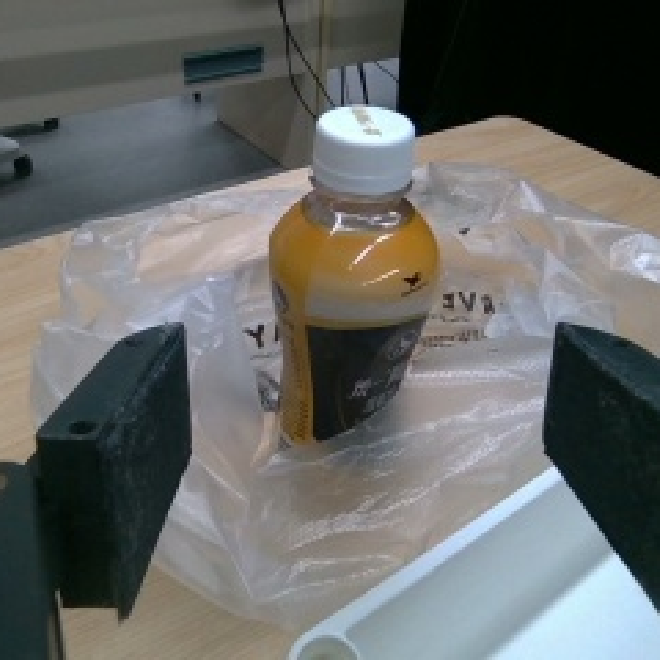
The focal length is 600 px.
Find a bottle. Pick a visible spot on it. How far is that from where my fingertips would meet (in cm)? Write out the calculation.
Where the fingertips would meet: at (357, 370), depth ≈ 11.4 cm
Bottle: at (350, 240), depth ≈ 18.2 cm
Forward = object depth - fingertip depth = 18.2 - 11.4 = 6.8 cm
Right of the fingertips ≈ 0.4 cm
Down from the fingertips ≈ -3.5 cm
Straight-line distance = sqrt(forward^2 + right^2 + down^2) = sqrt(6.8^2 + 0.4^2 + (-3.5)^2) = 7.7 cm
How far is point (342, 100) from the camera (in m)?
1.785
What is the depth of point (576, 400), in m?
0.093
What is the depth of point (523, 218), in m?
0.324
